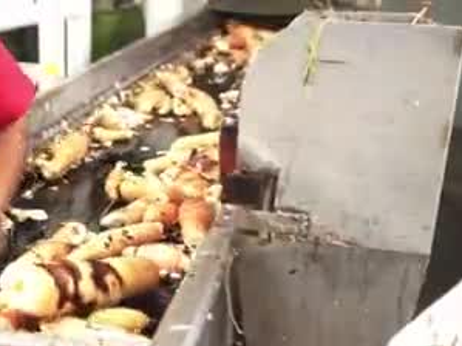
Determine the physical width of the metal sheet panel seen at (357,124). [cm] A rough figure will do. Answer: roughly 39 cm
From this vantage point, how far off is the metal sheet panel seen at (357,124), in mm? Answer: roughly 1976 mm
